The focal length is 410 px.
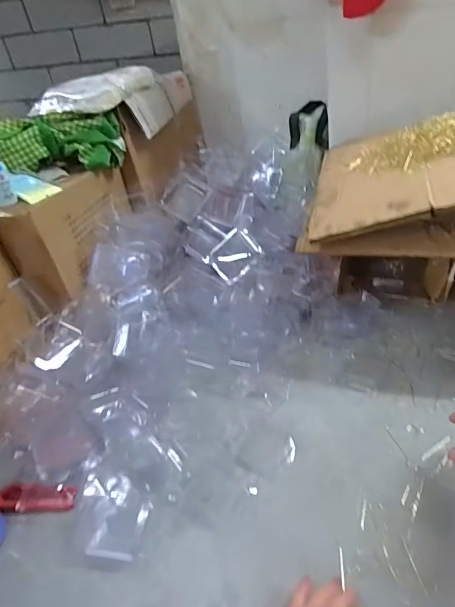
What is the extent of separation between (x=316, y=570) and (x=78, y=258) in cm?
60.3

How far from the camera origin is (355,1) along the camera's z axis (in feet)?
2.20

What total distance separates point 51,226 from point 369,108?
2.141ft

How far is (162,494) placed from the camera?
52.6cm

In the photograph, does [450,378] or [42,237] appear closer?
[450,378]

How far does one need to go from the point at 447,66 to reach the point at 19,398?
978 mm

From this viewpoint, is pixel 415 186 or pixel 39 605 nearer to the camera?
pixel 39 605

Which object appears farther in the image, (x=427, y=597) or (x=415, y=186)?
(x=415, y=186)

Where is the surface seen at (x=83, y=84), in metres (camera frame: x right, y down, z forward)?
(-0.248, -0.390, 0.777)

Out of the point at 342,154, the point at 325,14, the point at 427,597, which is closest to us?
the point at 427,597

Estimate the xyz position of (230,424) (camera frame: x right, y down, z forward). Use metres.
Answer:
(0.008, 0.176, 0.596)

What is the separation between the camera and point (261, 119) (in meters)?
1.10

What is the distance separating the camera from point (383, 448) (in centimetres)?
51.6

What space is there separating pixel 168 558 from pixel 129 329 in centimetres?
35.7

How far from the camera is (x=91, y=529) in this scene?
50.9 cm

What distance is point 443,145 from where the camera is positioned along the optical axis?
1.991ft

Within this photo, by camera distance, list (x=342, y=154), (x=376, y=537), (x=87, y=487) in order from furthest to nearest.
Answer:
(x=342, y=154)
(x=87, y=487)
(x=376, y=537)

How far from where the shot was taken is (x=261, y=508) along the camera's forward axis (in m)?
0.49

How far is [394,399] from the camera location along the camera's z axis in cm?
58.0

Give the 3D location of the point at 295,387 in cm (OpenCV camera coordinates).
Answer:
(10.8, 13.0, 62.1)

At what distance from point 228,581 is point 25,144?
0.74m

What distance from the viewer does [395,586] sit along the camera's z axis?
0.39 meters

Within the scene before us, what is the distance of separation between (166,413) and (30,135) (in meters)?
0.53
